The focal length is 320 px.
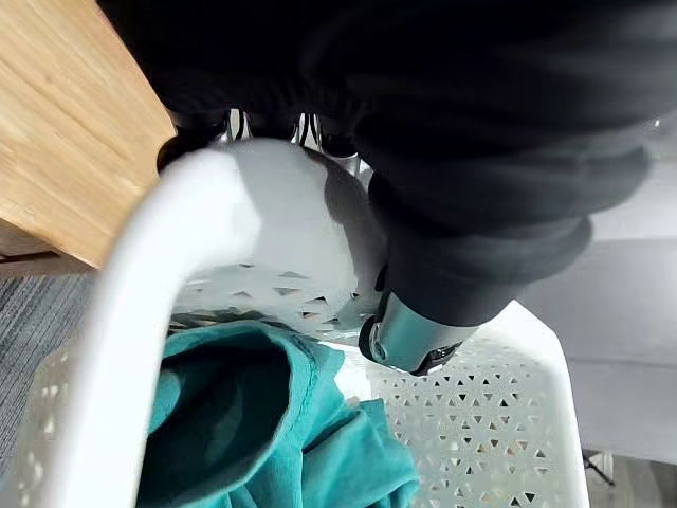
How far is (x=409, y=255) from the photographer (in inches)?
2.70

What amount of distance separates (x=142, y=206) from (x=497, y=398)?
21.9 cm

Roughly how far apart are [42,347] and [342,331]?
2.227ft

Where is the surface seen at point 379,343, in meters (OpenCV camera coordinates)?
(0.011, 0.025, 0.103)

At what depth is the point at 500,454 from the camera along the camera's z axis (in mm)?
195

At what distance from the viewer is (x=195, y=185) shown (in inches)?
2.62

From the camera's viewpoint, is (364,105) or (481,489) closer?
(364,105)

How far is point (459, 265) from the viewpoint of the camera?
0.07 m

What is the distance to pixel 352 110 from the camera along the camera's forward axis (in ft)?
0.20

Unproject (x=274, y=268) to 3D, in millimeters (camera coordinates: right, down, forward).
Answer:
(-17, 1, 77)

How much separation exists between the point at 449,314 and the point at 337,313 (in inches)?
1.38

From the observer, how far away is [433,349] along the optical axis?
0.10 meters

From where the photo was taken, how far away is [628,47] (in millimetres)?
35

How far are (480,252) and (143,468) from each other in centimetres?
11.3

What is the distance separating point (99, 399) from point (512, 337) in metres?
0.18

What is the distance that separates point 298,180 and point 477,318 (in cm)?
5.6

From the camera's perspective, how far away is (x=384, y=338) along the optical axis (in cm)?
9.8

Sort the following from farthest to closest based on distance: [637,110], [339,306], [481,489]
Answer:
[481,489] → [339,306] → [637,110]

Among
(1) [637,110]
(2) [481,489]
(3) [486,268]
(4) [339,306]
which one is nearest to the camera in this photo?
(1) [637,110]

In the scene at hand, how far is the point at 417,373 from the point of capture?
10.9 cm

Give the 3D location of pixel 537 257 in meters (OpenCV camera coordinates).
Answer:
(0.038, -0.001, 0.064)
